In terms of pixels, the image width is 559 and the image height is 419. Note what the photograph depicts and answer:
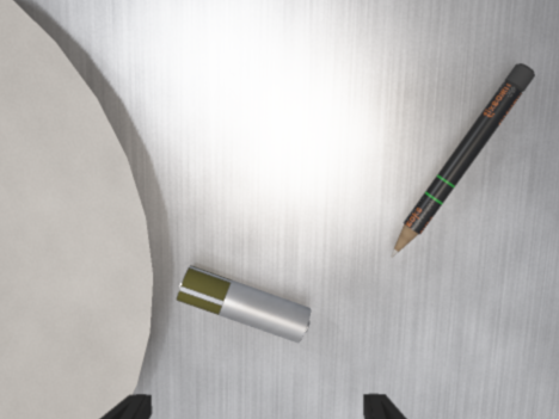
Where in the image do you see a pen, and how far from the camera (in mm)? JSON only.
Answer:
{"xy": [465, 154], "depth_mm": 196}

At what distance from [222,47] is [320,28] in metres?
0.036

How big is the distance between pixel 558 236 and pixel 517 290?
0.087 ft

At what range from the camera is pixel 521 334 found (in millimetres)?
218

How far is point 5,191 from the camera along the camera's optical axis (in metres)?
0.211

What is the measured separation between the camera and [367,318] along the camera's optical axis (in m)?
0.219

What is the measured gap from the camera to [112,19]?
0.654 feet

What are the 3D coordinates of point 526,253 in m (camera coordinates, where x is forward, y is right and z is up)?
(0.211, 0.097, -0.017)

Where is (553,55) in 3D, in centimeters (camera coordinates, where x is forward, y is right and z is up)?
(19.4, 10.1, 5.7)

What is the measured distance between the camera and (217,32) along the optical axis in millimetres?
199

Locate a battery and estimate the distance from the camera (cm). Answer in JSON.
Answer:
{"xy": [244, 303], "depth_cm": 20.6}

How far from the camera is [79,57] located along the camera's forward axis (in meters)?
0.203

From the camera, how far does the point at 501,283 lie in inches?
8.41

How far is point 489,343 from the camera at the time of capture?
219 mm

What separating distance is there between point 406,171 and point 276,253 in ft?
0.196
